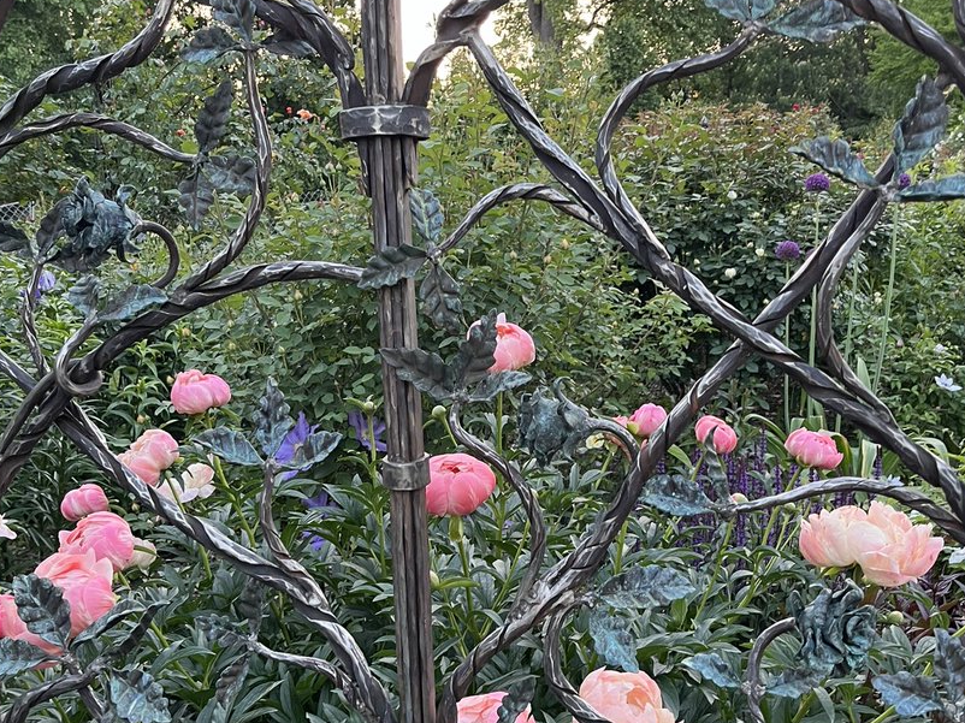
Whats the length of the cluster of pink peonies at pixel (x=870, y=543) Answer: 19 cm
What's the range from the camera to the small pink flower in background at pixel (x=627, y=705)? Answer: 155 cm
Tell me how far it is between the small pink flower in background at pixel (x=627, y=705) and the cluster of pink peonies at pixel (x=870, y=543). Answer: 46 cm
